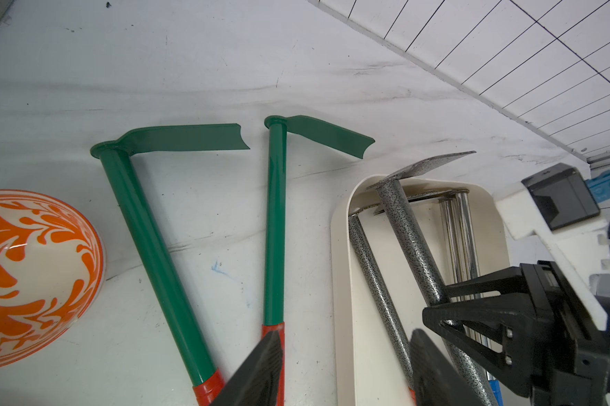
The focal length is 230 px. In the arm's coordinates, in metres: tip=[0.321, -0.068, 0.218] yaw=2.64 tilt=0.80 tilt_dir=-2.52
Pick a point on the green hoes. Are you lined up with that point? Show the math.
Green hoes: at (275, 214)
Where the gripper would land if lowered straight down: (268, 295)
Gap right in the image ≈ 0.002 m
Gap up in the image ≈ 0.083 m
Image right, in the arm's axes = (cos(yaw), sin(yaw)) = (cos(2.64), sin(2.64)) = (-0.877, 0.481)
Image up, in the arm's axes = (-sin(yaw), cos(yaw)) = (-0.481, -0.877)
Move = gap right × image right + gap up × image up = 0.002 × (-0.877, 0.481) + 0.083 × (-0.481, -0.877) = (-0.042, -0.072) m
Target = tip + move = (0.321, -0.068) + (-0.042, -0.072) = (0.279, -0.140) m
Distance to move = √((-0.042)² + (-0.072)²) = 0.083 m
Lined up (within 0.02 m)? 0.083 ≥ 0.02, so no
